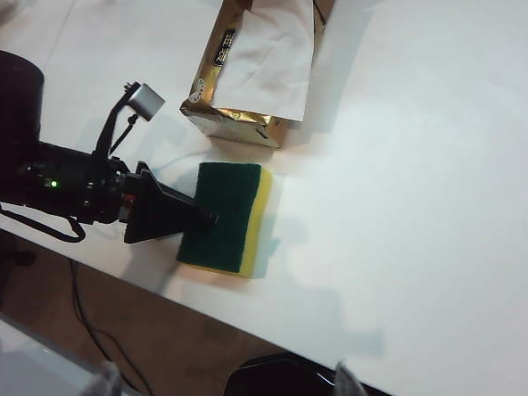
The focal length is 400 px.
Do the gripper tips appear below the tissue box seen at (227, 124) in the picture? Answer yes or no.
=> Yes.
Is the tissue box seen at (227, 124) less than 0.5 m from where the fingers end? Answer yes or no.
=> Yes.
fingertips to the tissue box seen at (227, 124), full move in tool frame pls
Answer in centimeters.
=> It's 3.6 cm to the left, 4.9 cm down and 31.4 cm forward in the gripper's frame.
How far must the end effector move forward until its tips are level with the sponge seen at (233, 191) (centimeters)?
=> It's 27.4 cm.
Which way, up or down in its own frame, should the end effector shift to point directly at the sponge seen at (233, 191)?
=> In the tool frame, the vertical direction toward the sponge seen at (233, 191) is down.
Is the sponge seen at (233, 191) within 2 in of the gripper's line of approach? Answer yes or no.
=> No.
